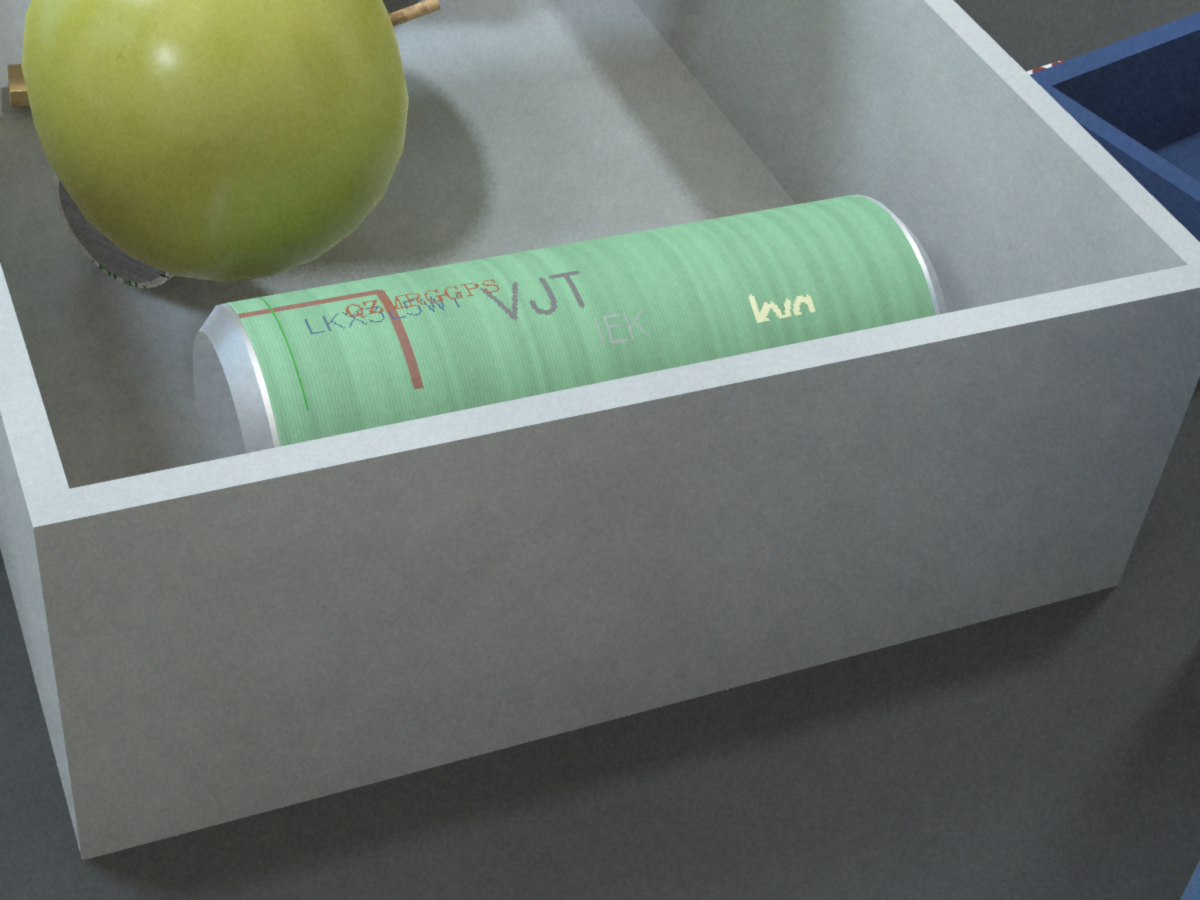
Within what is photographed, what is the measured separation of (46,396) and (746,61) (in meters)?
0.187

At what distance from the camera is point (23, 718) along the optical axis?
0.330 metres

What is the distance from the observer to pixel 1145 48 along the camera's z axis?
46.0 cm

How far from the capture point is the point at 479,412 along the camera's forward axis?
0.935 feet

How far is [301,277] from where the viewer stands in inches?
16.59

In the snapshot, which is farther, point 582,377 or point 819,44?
point 819,44

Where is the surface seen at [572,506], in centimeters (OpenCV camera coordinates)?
(-0.4, 0.9, 30.0)

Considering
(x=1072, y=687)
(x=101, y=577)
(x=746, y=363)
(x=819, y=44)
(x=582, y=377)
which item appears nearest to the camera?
(x=101, y=577)

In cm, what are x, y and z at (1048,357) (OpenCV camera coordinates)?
(7.4, -1.5, 32.2)

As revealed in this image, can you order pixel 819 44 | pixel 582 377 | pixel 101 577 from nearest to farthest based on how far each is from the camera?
pixel 101 577 → pixel 582 377 → pixel 819 44

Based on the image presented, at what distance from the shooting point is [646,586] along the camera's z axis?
320 mm

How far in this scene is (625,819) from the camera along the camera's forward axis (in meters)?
0.326

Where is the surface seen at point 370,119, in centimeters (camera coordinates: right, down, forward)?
(-4.1, -5.9, 34.6)

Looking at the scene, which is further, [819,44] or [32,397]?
[819,44]

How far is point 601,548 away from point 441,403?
39mm

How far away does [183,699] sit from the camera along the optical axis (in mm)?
294

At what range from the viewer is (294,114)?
0.334m

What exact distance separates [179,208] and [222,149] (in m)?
0.014

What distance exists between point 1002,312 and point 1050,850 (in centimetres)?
9.2

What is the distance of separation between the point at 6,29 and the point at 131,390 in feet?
0.472

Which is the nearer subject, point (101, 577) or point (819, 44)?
point (101, 577)

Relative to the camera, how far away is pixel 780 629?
343mm

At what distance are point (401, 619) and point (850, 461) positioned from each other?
7.8 cm
